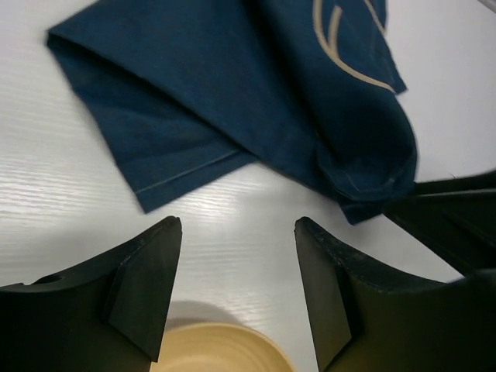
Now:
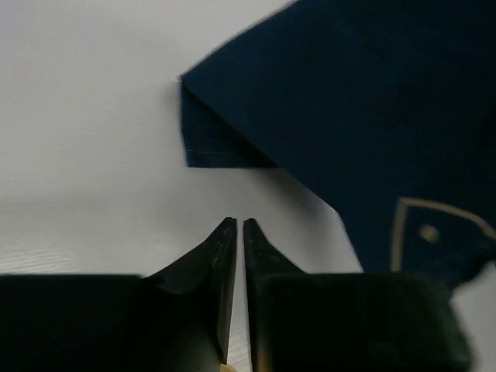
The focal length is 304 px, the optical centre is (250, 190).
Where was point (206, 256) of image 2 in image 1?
on the gripper
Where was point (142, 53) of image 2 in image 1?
out of view
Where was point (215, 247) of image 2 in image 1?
on the gripper
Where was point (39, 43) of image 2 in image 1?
out of view
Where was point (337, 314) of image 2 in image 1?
on the gripper
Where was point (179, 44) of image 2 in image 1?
out of view
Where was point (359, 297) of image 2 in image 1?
on the gripper
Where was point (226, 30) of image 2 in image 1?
out of view
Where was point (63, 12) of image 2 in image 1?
out of view
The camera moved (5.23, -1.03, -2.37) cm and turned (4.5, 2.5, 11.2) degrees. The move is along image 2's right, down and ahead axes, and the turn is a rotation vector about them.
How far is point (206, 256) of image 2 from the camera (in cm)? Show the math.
In image 1: it moves with the camera, so can't triangulate
Depth by eye ≈ 9.7 cm
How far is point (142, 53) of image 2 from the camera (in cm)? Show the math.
In image 1: out of view, so can't triangulate
Depth by eye ≈ 32.8 cm
